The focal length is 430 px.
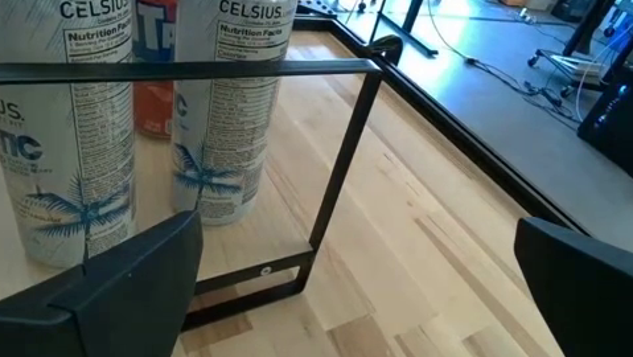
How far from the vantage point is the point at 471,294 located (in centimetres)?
34.8

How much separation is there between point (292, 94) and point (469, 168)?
22.7cm

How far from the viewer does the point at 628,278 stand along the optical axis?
7.4 centimetres

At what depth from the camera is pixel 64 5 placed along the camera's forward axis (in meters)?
0.146

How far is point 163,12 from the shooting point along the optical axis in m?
0.281

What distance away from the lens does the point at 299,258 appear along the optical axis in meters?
0.286

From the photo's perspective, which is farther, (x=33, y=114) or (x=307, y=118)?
(x=307, y=118)

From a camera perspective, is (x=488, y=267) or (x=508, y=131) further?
(x=508, y=131)

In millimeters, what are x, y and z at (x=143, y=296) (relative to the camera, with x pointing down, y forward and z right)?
(21, 79, -31)

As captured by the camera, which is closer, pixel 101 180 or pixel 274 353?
pixel 101 180

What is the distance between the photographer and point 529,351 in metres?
0.320

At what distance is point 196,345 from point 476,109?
264.5 cm

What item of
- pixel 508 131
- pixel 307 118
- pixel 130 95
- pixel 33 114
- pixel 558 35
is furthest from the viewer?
pixel 558 35

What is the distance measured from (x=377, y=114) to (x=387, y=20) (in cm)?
314.3

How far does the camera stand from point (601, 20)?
11.388 feet

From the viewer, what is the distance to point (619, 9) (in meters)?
3.540

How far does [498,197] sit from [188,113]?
14.03 inches

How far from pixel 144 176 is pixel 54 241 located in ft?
0.305

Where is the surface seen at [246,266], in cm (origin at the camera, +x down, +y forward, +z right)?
(5.3, 26.4, -4.2)

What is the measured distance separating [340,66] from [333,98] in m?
0.358

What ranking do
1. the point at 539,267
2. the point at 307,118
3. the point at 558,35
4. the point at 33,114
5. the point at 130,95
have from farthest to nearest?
the point at 558,35 > the point at 307,118 > the point at 130,95 > the point at 33,114 > the point at 539,267

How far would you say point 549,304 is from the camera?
0.314 feet

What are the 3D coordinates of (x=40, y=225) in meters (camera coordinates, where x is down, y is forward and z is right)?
(0.022, 0.208, -0.131)
